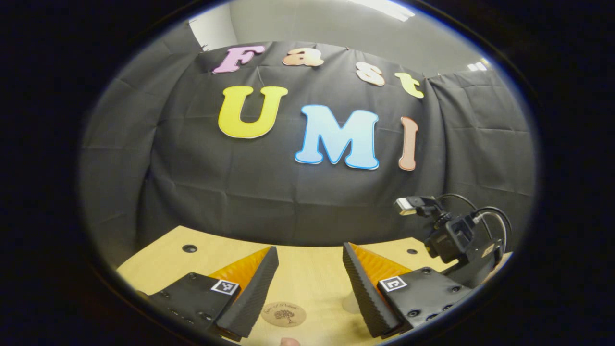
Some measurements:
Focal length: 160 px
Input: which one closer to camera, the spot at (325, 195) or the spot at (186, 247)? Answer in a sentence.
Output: Of the spot at (325, 195) and the spot at (186, 247), nearest the camera position is the spot at (186, 247).
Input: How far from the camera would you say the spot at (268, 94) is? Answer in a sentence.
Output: Judging by eye, the spot at (268, 94) is 70.6 centimeters from the camera.
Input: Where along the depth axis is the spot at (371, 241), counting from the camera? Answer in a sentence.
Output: The distance from the camera to the spot at (371, 241) is 77.7 centimeters.
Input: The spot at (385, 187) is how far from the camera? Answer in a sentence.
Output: Looking through the camera, the spot at (385, 187) is about 77.7 centimeters away.
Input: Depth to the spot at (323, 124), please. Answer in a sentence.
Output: In camera coordinates, the spot at (323, 124) has a depth of 73.5 centimeters.
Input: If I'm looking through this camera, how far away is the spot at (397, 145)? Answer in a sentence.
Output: Along the camera's viewing axis, the spot at (397, 145) is 77.9 centimeters out.
